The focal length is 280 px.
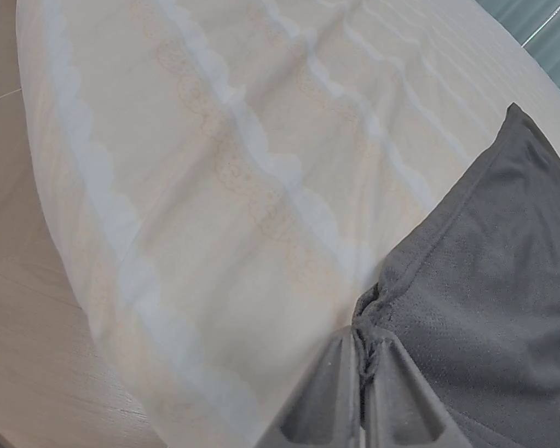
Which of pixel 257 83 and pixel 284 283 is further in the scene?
pixel 257 83

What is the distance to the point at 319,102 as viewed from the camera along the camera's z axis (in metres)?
0.16

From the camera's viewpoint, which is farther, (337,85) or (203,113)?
(337,85)

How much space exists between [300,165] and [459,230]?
106mm

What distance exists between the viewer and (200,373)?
99 millimetres

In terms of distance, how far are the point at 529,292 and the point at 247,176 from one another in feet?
0.68

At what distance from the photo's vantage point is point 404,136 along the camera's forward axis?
17.6 centimetres

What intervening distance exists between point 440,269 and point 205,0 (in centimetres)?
23.8

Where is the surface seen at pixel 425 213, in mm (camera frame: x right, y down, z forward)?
(85, -5, 153)

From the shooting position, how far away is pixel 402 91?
19.7 cm

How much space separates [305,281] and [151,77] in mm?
127

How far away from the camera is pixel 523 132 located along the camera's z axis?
0.808 feet

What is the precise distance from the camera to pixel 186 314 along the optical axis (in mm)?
105

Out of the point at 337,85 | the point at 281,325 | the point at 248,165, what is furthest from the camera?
the point at 337,85

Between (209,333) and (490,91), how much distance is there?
413 mm

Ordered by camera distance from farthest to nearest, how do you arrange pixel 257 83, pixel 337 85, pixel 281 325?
pixel 337 85 > pixel 257 83 > pixel 281 325

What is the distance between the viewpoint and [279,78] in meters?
0.16

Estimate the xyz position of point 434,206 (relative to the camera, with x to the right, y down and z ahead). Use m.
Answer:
(0.095, -0.010, 0.158)

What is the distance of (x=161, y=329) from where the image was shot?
0.336 ft

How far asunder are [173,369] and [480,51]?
589mm

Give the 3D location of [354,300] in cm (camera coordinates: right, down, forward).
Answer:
(3.1, 3.4, 12.0)

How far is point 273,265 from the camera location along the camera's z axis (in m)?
0.12

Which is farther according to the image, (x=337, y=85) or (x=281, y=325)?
(x=337, y=85)
